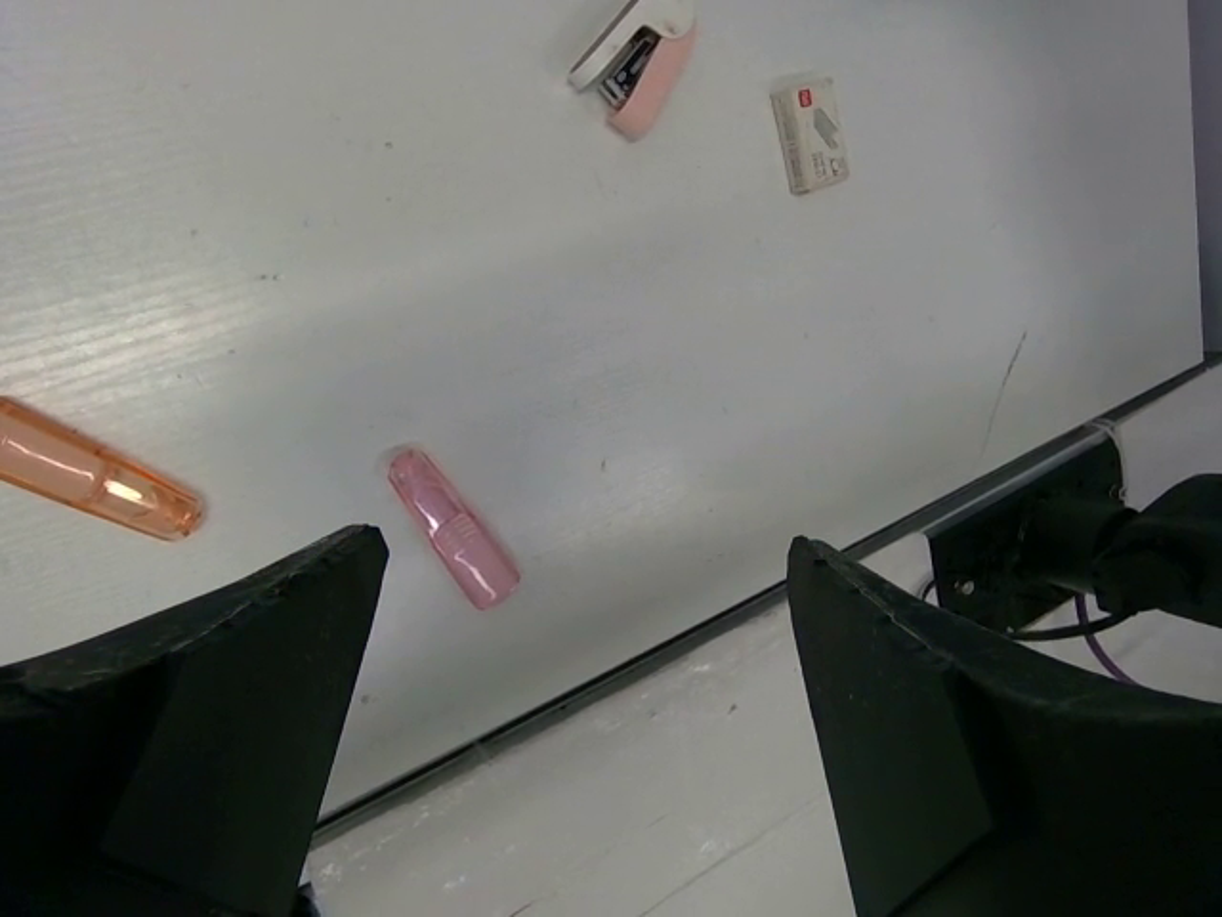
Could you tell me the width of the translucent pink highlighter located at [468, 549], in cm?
2.4 centimeters
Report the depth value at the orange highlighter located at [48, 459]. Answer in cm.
27.8 centimeters
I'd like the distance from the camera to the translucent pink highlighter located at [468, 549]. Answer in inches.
13.9 inches
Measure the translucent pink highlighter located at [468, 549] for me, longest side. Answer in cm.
8.6 centimeters
